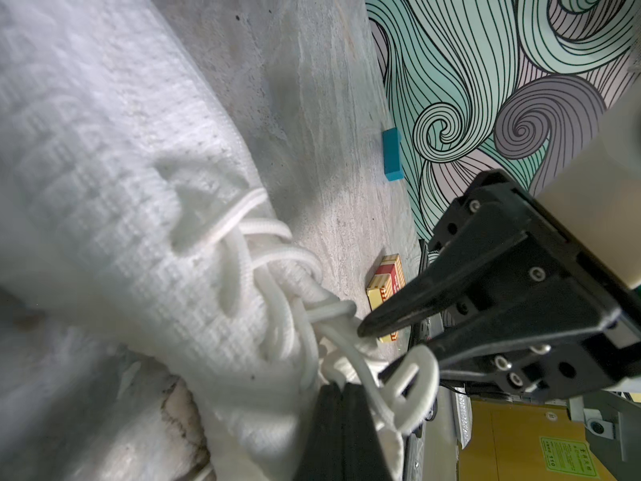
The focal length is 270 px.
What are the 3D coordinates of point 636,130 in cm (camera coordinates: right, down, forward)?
(9.9, -3.2, 7.7)

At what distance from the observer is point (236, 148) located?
0.106 metres

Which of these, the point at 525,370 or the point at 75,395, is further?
the point at 525,370

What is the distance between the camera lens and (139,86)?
78 mm

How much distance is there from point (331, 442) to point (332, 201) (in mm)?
204

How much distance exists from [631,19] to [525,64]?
5.51 inches

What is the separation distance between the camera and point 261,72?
18.8 cm

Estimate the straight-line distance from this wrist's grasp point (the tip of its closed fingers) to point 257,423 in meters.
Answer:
0.032

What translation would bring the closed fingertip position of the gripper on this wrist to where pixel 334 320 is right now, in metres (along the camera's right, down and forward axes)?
(-0.001, -0.020, 0.022)

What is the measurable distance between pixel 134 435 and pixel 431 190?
2.105 feet

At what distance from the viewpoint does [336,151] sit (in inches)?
10.92

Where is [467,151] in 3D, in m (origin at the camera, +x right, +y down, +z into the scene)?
(0.316, -0.178, 0.556)

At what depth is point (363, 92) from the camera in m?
0.381

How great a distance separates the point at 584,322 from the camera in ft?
0.309

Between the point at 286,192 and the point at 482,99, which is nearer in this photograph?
the point at 286,192

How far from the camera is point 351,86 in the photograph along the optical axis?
1.109ft

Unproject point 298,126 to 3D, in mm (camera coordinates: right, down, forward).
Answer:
(-17, -85, 219)

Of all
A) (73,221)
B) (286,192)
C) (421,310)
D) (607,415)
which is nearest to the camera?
(73,221)

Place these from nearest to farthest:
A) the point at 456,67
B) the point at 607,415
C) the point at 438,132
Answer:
1. the point at 456,67
2. the point at 438,132
3. the point at 607,415

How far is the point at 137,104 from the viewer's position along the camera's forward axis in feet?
0.250

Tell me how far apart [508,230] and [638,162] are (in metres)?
0.045

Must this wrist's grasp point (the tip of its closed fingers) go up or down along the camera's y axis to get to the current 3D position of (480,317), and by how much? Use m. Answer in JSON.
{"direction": "up", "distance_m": 0.022}

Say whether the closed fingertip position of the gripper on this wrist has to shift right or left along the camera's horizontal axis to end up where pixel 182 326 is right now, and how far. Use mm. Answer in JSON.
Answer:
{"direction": "left", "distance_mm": 41}

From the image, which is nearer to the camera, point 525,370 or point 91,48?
point 91,48

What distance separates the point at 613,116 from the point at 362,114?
30.9 centimetres

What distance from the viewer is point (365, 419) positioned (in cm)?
7.4

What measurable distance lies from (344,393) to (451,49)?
60.1 cm
